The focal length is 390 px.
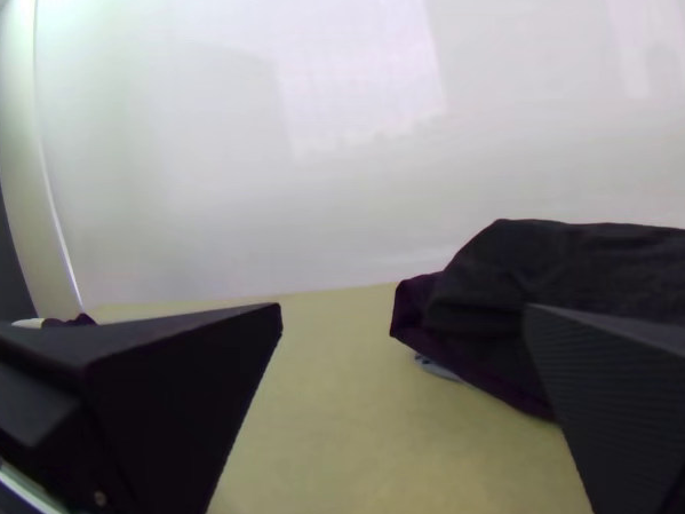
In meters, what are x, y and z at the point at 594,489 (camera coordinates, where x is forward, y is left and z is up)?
(0.061, -0.051, -0.053)

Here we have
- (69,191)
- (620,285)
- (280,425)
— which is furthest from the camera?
(69,191)

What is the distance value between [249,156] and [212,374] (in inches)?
28.08

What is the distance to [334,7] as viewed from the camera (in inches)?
23.49

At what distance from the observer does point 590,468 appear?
0.208 feet

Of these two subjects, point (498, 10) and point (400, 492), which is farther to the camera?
point (498, 10)

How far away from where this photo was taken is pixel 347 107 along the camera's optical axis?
2.126ft

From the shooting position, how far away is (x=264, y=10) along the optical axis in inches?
25.15

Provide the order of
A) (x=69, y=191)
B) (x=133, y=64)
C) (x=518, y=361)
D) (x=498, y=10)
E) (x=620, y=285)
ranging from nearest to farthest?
1. (x=620, y=285)
2. (x=518, y=361)
3. (x=498, y=10)
4. (x=133, y=64)
5. (x=69, y=191)

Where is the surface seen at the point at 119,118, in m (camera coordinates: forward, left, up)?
(0.835, 0.578, 0.323)

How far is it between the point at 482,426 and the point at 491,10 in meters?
0.60

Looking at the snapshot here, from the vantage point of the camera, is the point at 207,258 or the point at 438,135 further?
the point at 207,258

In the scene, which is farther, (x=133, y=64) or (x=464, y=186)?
(x=133, y=64)

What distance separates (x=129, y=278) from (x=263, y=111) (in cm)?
62.5

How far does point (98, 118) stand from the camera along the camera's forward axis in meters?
0.86

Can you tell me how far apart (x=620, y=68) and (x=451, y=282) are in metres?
0.51

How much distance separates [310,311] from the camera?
21.84 inches

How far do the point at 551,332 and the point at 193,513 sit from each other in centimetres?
9.3

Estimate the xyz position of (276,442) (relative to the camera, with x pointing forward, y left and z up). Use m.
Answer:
(0.300, 0.059, -0.154)

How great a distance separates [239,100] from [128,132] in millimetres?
353

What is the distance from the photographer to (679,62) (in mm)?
420

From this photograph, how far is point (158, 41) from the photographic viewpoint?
73.7 centimetres

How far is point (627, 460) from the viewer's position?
51mm
